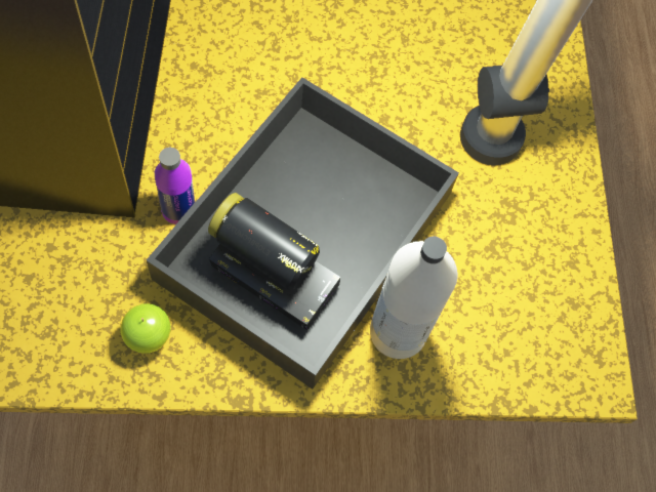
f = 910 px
Judge whether the bottle located at column 173, row 185 lies more than 3 feet away from the camera.
[A] Yes
[B] No
A
What is the distance between the camera and the jar located at column 263, row 241?
[A] 3 feet
[B] 1 foot
[C] 2 feet
[D] 4 feet
D
Where along the depth axis is the point at column 405, row 157, counting from the camera?
[A] 43 feet
[B] 21 feet
[C] 5 feet
[D] 10 feet
C
